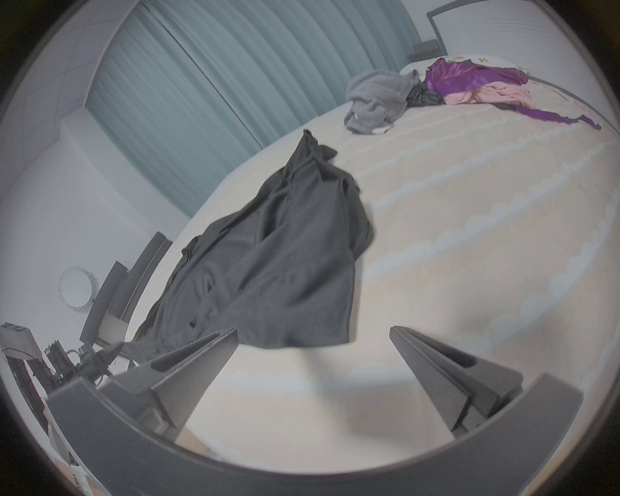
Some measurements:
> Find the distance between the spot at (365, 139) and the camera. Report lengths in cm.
29.1 cm.
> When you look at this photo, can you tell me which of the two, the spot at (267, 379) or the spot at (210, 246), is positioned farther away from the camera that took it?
The spot at (210, 246).
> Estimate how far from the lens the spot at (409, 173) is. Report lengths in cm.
17.0 cm.
